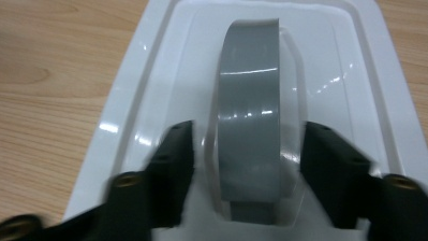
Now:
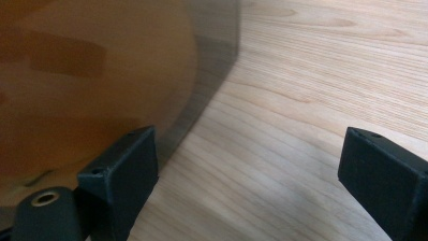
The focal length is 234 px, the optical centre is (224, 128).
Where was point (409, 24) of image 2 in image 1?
[180, 85]
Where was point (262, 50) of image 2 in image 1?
out of view
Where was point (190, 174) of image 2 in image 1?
out of view
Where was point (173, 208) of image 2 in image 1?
out of view
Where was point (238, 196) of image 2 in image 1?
out of view
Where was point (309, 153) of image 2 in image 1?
out of view
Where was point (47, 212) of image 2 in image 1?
on the gripper
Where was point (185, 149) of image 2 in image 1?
out of view
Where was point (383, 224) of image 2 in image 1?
on the gripper
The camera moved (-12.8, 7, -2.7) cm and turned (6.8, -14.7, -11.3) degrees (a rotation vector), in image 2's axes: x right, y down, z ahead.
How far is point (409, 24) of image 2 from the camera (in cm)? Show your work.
Same point in image 1: (180, 85)
Lens distortion: small
With the camera's turn undone = (180, 85) rotated by (-6.8, 14.7, 11.3) degrees = (247, 112)
Parallax in x = 247 − 409 = -162 px
Pixels from centre = 247 − 224 = 23 px
Depth = (focal length × move right − pixels from centre × move ahead) ÷ parallax = (234 × (-12.8) − 23 × (-2.7)) ÷ (-162) = (-2995.2 − (-62.1)) ÷ (-162) = -2933.1 ÷ (-162) = 18.1 cm
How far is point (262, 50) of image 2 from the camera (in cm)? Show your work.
Same point in image 1: out of view, so can't triangulate
Estimated depth ≈ 18.4 cm
